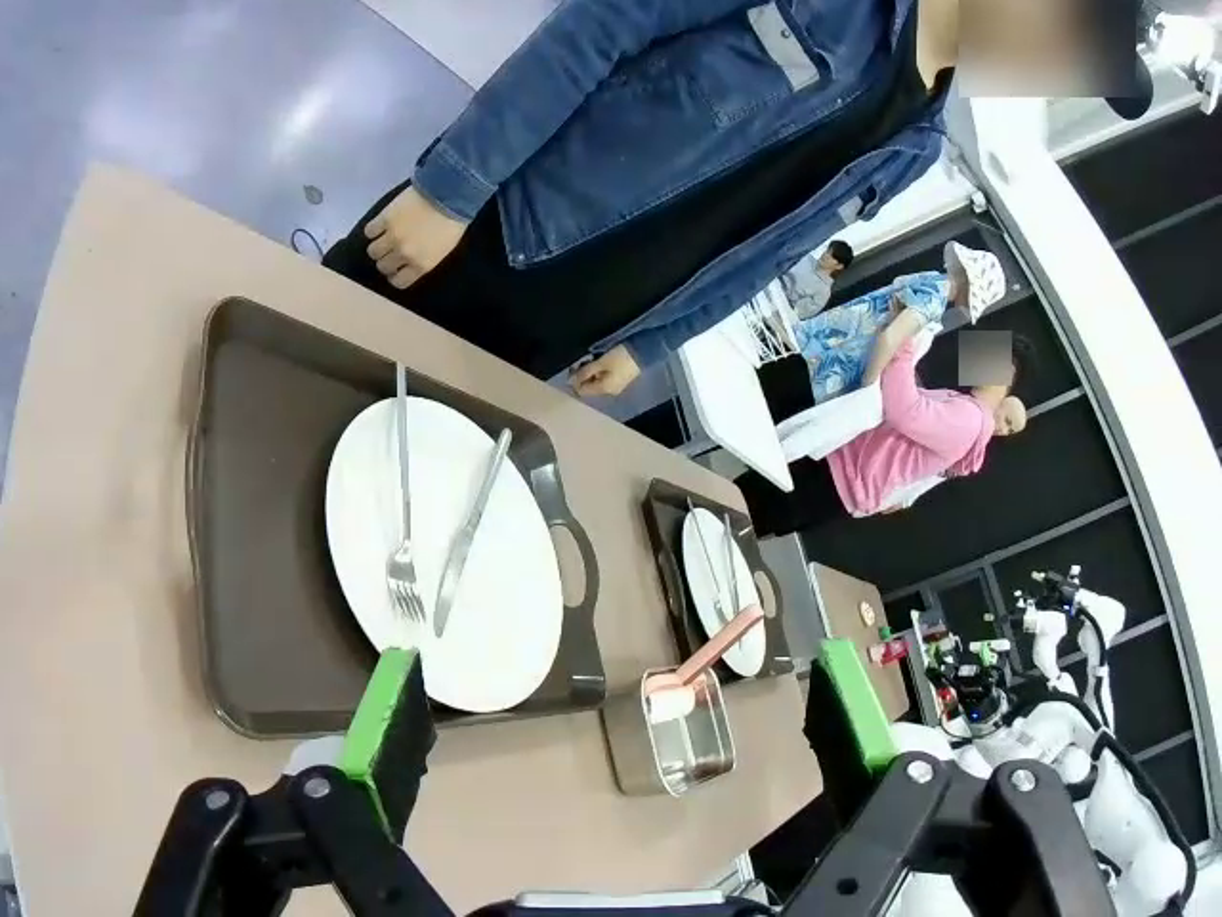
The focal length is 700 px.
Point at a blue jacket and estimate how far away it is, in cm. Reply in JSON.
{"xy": [631, 100], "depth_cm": 59.2}
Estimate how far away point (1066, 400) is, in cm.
365.1
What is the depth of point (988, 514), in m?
3.934
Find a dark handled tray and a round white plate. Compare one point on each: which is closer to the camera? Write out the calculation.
Dark handled tray: at (291, 660), depth: about 38.2 cm
Round white plate: at (489, 660), depth: about 51.8 cm
Depths: 38.2 < 51.8
Closer: dark handled tray
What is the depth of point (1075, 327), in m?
3.447
